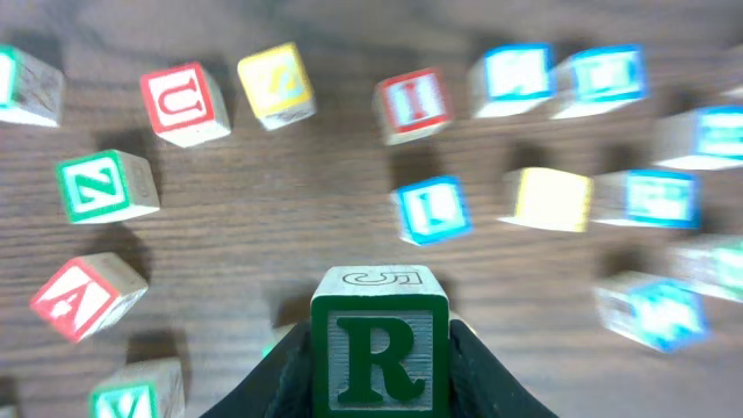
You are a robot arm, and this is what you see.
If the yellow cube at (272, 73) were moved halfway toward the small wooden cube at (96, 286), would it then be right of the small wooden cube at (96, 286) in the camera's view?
yes
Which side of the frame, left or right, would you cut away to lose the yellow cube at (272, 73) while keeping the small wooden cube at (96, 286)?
right
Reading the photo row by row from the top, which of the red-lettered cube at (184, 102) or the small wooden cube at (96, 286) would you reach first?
the red-lettered cube
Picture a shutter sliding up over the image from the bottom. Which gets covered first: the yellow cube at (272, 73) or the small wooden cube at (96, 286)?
the small wooden cube
